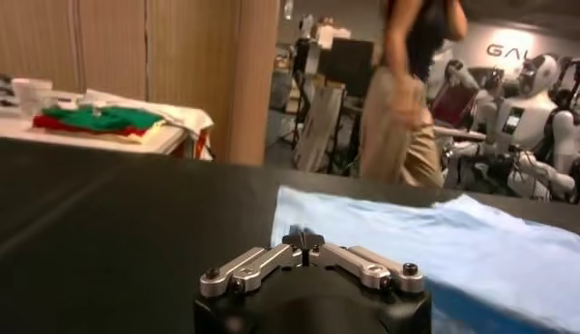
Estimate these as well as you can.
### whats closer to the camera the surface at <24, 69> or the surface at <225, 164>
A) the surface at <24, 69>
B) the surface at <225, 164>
B)

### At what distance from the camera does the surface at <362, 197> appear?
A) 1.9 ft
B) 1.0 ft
A)

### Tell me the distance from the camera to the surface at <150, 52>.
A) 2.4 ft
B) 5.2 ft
B)

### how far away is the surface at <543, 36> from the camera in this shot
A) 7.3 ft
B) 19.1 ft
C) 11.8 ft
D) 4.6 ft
B)

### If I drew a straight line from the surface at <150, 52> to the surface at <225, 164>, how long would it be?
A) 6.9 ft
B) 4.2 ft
B)

